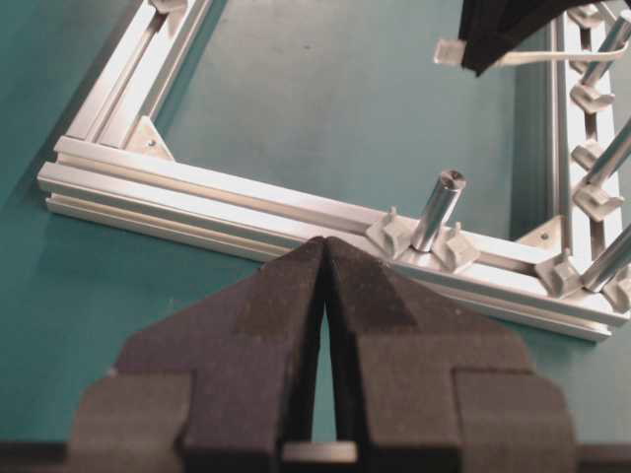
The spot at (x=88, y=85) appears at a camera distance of 15.4 inches.
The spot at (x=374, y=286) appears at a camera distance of 4.1 inches.
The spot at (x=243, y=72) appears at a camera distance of 16.3 inches.
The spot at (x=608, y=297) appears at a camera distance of 12.6 inches.
